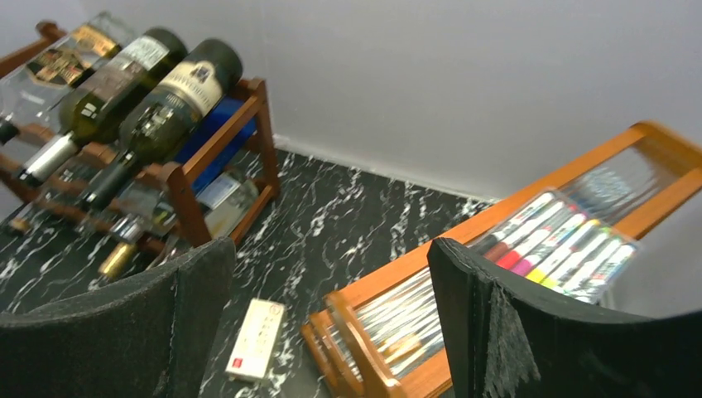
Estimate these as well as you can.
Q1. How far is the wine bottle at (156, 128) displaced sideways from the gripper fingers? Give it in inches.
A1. Left: 9.1 in

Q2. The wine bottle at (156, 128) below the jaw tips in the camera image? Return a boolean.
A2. False

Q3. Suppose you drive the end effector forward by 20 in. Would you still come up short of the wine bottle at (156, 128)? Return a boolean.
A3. False

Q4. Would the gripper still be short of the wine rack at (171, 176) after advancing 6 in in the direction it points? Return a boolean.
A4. True

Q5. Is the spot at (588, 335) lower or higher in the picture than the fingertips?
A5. Lower

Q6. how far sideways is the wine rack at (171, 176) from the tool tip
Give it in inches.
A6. Left: 7.9 in

